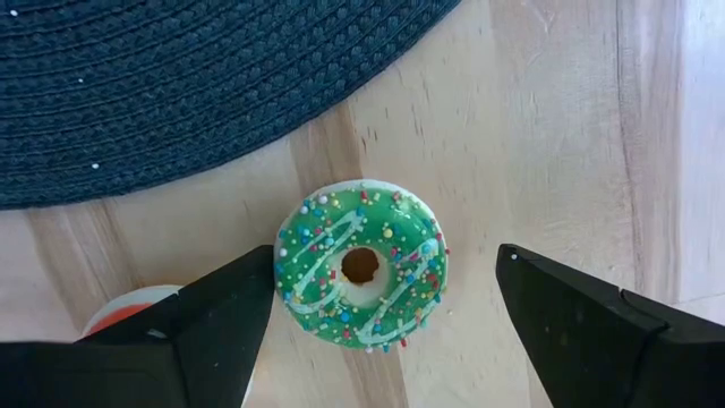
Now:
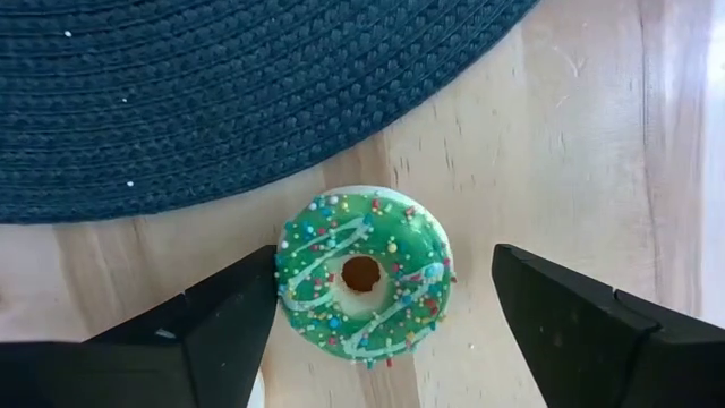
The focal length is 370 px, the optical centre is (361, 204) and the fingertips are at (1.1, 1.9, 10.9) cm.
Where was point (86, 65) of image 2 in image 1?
[37, 45]
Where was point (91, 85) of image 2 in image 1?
[44, 66]
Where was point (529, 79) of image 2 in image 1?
[497, 37]
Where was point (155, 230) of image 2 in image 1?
[126, 211]
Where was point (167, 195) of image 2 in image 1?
[134, 175]
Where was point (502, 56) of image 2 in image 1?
[467, 13]
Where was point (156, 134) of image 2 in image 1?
[117, 114]
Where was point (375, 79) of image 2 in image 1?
[336, 46]
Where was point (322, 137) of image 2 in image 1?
[285, 109]
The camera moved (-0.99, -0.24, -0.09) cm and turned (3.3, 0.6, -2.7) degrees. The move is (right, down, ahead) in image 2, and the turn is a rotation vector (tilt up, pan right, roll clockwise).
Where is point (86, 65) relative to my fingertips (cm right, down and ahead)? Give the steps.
Same point in image 1: (37, 45)
Lens distortion: small
Corrected for the turn = (37, 45) rotated by (-3.3, -0.6, 2.7) degrees = (45, 54)
Parallax in x = 45 - 86 = -41 px
Pixels from centre = 45 - 361 = -316 px
Depth = (focal length * move right - pixels from centre * move ahead) / parallax = (370 * (-0.99) - (-316) * (-0.09)) / (-41) = (-366.3 - 28.44) / (-41) = -394.74 / (-41) = 9.6 cm
Right of the camera = (x - centre x) * depth / focal length = (86 - 361) * 9.6 / 370 = -7.1 cm
Down from the camera = (y - centre y) * depth / focal length = (65 - 204) * 9.6 / 370 = -3.6 cm
Offset = (right, down, depth) - fingertips = (-7.1, -3.6, 9.6) - (1.1, 1.9, 10.9) = (-8.2, -5.5, -1.3) cm
Between the fingers? no
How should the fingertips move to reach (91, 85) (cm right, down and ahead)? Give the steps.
Same point in image 1: (44, 66)
Lens distortion: small
Corrected for the turn = (44, 66) rotated by (-3.3, -0.6, 2.7) degrees = (50, 74)
Parallax in x = 50 - 91 = -41 px
Pixels from centre = 50 - 361 = -311 px
Depth = (focal length * move right - pixels from centre * move ahead) / parallax = (370 * (-0.99) - (-311) * (-0.09)) / (-41) = (-366.3 - 27.99) / (-41) = -394.29 / (-41) = 9.6 cm
Right of the camera = (x - centre x) * depth / focal length = (91 - 361) * 9.6 / 370 = -7.0 cm
Down from the camera = (y - centre y) * depth / focal length = (85 - 204) * 9.6 / 370 = -3.1 cm
Offset = (right, down, depth) - fingertips = (-7.0, -3.1, 9.6) - (1.1, 1.9, 10.9) = (-8.1, -5.0, -1.3) cm
Between the fingers? no
